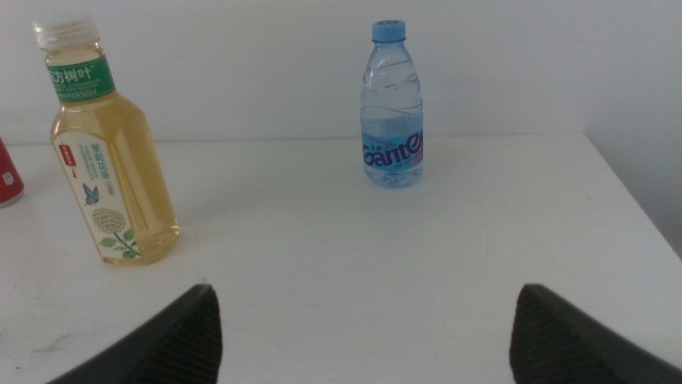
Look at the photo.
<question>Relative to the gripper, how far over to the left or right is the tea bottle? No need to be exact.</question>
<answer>Left 19 centimeters.</answer>
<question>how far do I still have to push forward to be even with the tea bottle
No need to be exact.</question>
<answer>25 centimeters.</answer>
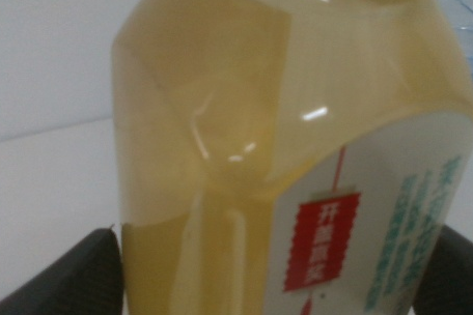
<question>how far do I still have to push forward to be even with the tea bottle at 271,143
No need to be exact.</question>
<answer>8 centimeters.</answer>
